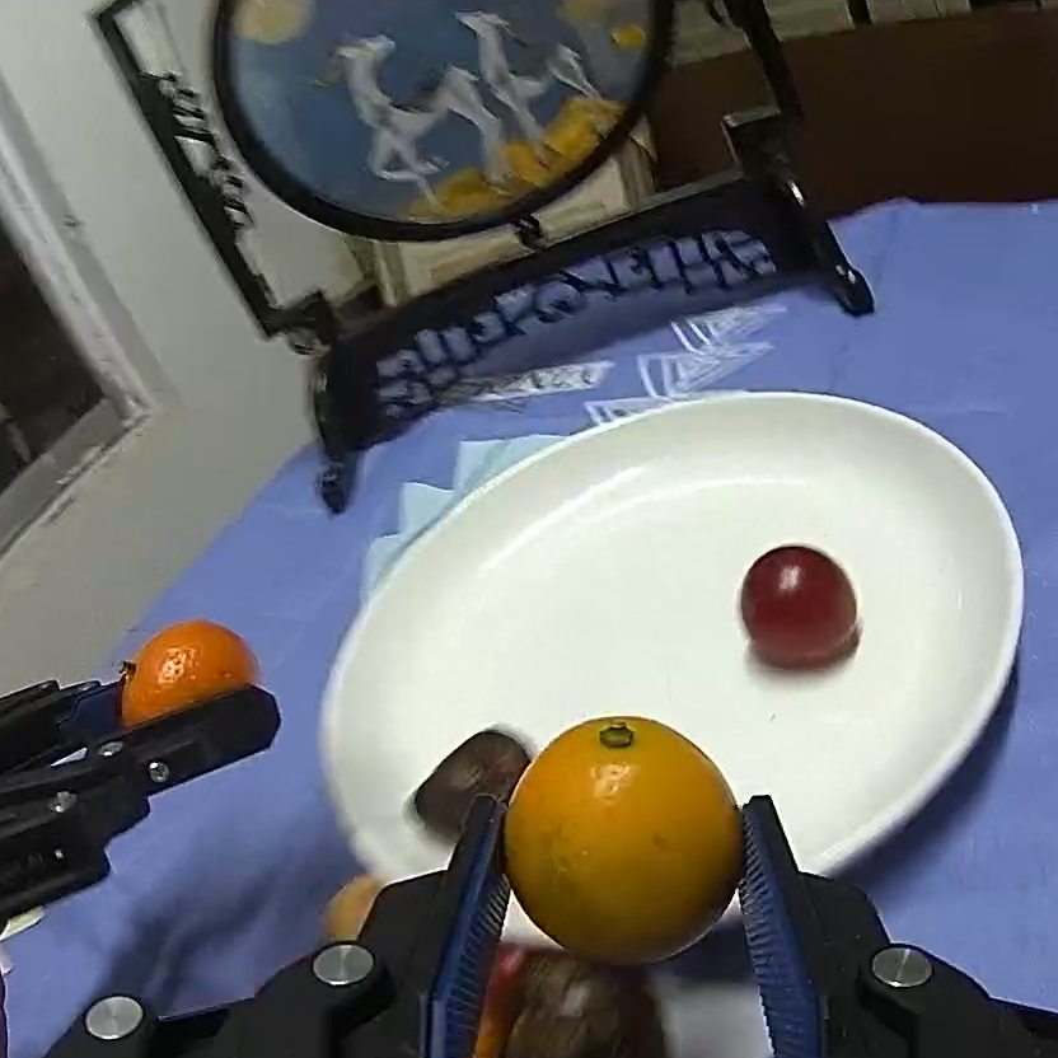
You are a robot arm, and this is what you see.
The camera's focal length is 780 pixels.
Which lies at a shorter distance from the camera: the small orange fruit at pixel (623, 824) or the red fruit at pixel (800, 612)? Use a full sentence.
Comparing the small orange fruit at pixel (623, 824) with the red fruit at pixel (800, 612), the nearer to the camera is the small orange fruit.
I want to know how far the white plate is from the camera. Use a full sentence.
From the lens, the white plate is about 33.6 cm away.
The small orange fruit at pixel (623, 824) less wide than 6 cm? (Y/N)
Y
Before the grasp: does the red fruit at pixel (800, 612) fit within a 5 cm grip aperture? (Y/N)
Y
